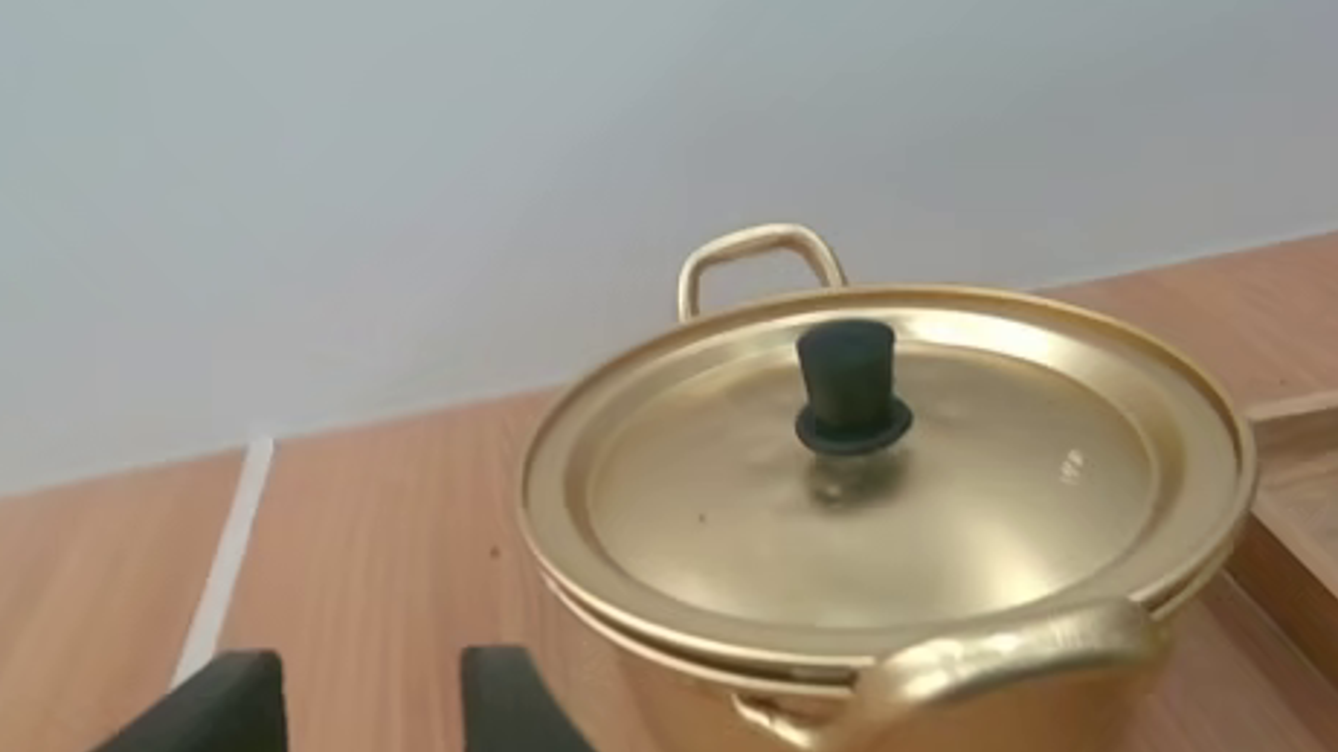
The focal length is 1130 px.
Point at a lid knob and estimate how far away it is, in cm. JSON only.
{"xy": [846, 384], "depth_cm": 26.7}
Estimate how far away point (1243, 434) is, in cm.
25.5
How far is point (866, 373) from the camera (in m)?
0.265
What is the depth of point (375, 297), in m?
0.478
